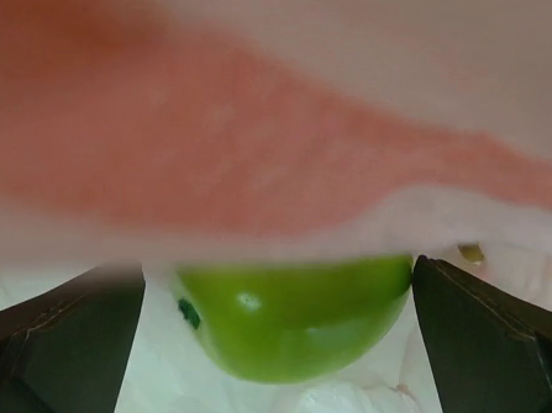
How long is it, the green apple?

2.4 inches.

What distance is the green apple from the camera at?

5.0 inches.

